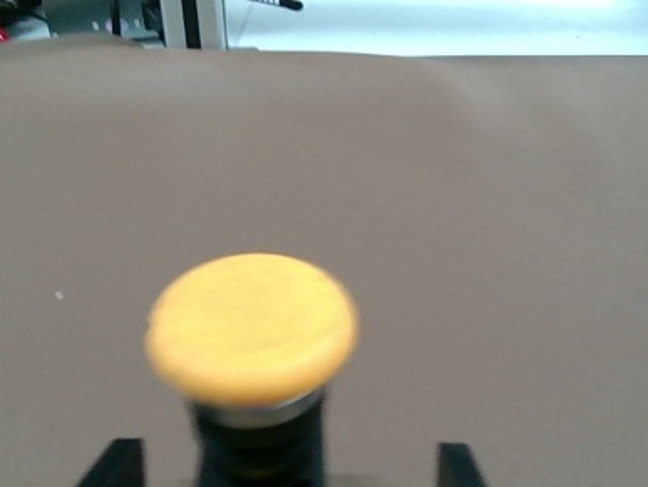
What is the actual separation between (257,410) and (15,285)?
0.175 metres

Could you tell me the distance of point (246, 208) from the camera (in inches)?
11.70

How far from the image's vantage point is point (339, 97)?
0.402m

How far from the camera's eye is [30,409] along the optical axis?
198mm

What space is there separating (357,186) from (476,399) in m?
0.139

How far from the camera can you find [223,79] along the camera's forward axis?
0.425 metres

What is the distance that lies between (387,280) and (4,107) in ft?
0.901

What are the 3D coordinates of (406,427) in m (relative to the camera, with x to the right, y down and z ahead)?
(0.024, 0.055, 0.192)

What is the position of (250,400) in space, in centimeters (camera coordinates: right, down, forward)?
(-1.2, 2.7, 10.9)

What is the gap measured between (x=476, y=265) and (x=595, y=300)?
4.6 cm

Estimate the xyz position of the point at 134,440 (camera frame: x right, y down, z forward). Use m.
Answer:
(-0.041, 0.043, 0.139)

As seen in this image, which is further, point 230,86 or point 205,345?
point 230,86

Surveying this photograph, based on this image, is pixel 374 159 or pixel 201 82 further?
pixel 201 82

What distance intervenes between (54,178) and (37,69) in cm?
16.1

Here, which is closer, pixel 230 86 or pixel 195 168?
pixel 195 168

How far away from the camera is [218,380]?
0.356ft

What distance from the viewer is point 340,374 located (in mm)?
211

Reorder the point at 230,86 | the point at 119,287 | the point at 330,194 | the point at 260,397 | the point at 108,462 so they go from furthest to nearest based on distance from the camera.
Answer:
the point at 230,86
the point at 330,194
the point at 119,287
the point at 108,462
the point at 260,397

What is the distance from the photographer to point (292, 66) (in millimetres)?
446

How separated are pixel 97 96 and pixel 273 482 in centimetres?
33.5

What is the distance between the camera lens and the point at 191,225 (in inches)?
11.22

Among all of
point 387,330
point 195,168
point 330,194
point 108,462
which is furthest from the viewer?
point 195,168

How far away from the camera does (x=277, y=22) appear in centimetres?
58.2
